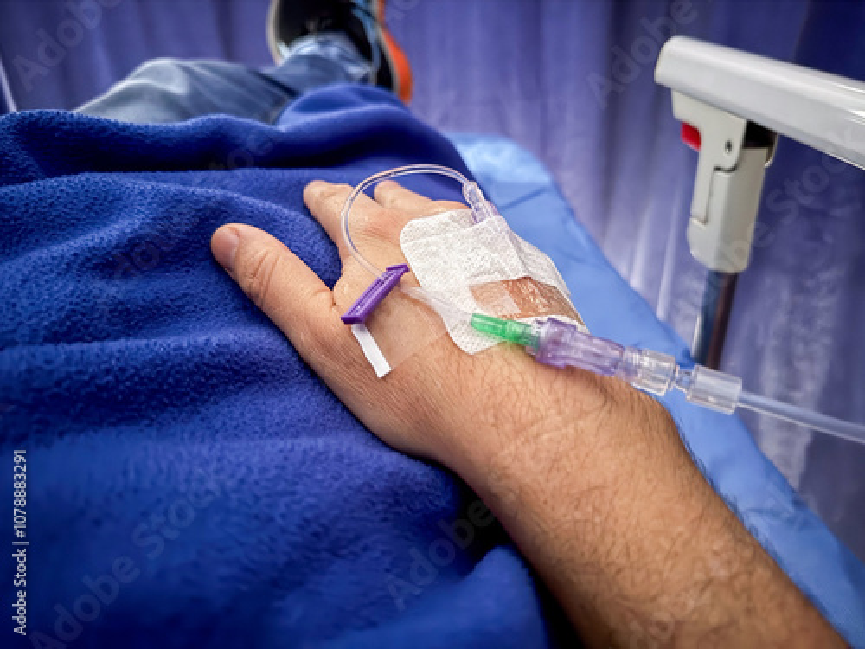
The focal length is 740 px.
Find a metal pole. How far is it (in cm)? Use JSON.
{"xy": [713, 319], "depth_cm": 56.0}
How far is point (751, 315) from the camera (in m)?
0.84
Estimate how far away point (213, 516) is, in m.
0.30
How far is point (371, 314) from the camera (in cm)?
37.8
